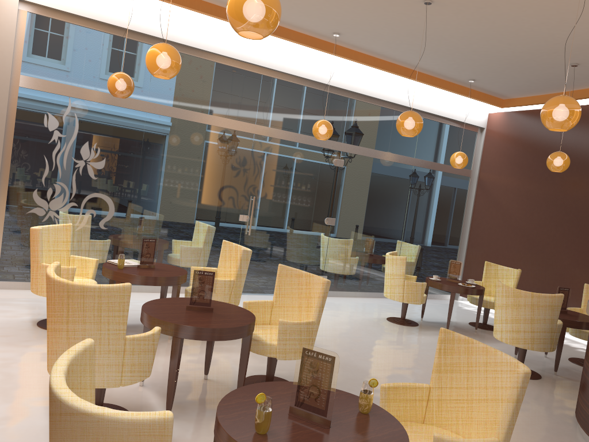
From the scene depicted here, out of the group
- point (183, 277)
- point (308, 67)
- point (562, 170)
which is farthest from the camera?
point (308, 67)

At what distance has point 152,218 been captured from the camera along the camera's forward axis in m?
7.17

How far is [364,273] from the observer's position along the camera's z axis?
9.16 m

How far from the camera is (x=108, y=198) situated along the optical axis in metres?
6.85

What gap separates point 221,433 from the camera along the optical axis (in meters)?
2.13

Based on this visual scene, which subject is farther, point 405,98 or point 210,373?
point 405,98

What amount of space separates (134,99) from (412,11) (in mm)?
3726

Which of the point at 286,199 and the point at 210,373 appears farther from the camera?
the point at 286,199

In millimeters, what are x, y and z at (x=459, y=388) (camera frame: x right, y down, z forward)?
(951, 964, 2933)

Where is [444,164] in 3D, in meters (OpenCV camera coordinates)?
(2.90, -1.09, 9.84)

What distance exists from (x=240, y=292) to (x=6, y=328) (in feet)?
7.63

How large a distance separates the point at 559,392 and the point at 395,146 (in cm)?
504

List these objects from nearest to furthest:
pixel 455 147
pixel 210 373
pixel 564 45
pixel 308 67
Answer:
pixel 210 373 → pixel 564 45 → pixel 308 67 → pixel 455 147

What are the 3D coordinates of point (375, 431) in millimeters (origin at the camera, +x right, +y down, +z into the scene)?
(362, 945, 2286)

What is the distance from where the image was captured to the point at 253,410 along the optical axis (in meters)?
2.33

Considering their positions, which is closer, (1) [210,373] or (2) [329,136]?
(1) [210,373]

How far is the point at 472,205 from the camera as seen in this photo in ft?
33.6

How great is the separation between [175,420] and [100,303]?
3.66ft

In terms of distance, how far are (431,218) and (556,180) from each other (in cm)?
224

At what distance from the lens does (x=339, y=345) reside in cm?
596

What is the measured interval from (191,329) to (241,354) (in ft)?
1.77

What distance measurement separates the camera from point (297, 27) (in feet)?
23.6

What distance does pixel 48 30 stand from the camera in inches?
247
